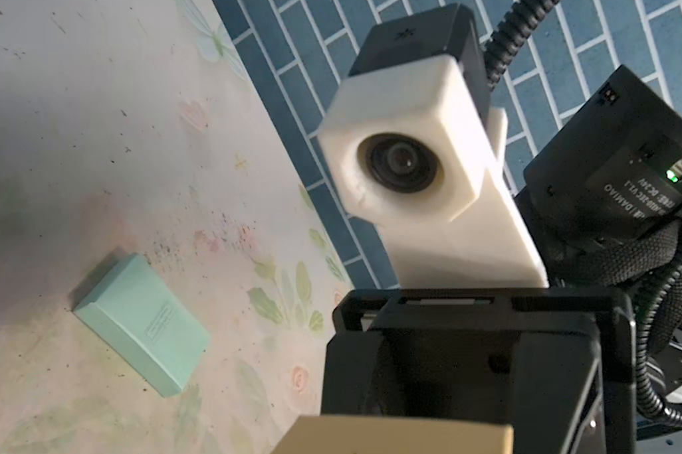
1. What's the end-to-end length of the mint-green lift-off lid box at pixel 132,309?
~80 mm.
